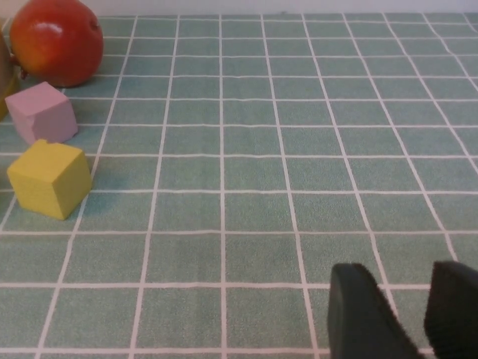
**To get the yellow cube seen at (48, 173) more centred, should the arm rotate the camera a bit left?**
yes

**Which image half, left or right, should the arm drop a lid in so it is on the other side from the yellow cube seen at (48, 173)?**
right

